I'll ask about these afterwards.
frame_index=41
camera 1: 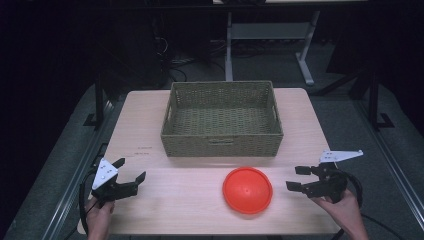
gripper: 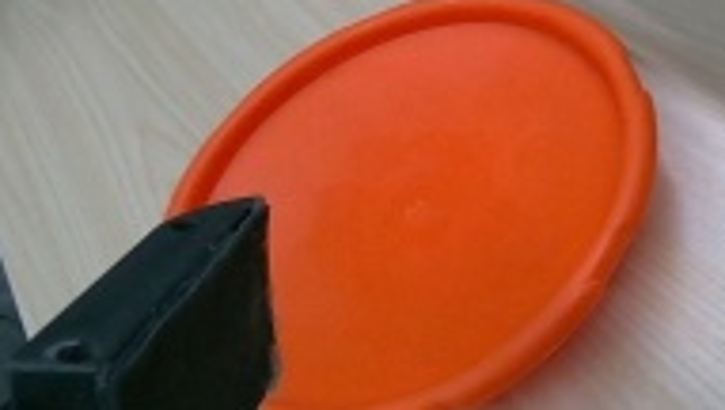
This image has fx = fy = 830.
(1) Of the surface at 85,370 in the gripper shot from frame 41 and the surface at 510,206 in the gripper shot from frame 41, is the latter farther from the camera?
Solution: Yes.
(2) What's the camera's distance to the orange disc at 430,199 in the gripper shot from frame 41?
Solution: 24.0 cm.
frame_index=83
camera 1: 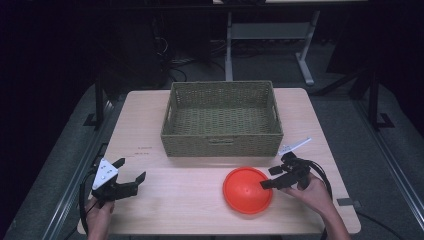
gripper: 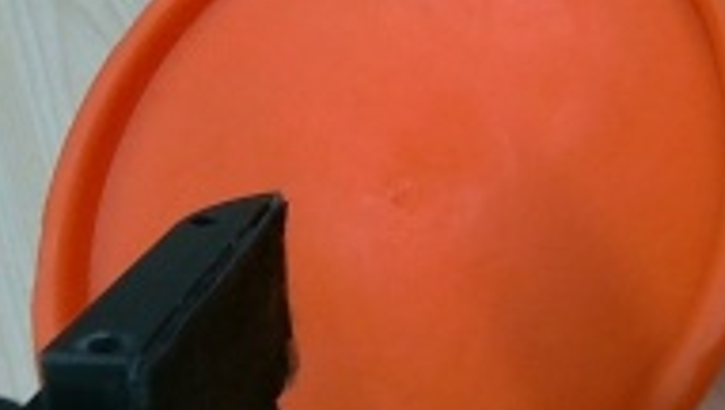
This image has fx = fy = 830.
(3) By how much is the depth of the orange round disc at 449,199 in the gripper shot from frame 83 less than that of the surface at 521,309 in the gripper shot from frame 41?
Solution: 4.2 cm.
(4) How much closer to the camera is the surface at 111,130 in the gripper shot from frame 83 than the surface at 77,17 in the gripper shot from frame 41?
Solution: 22.4 cm.
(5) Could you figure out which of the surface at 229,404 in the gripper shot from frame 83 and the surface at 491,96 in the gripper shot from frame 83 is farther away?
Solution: The surface at 491,96 in the gripper shot from frame 83.
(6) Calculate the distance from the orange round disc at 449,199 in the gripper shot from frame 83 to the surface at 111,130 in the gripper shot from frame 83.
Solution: 9.0 cm.
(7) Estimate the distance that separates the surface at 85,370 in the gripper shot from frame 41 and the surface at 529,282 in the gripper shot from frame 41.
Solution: 15.1 cm.
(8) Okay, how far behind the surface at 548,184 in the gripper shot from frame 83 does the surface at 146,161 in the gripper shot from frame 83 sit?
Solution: 5.6 cm.
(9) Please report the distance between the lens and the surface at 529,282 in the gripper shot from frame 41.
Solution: 20.4 cm.
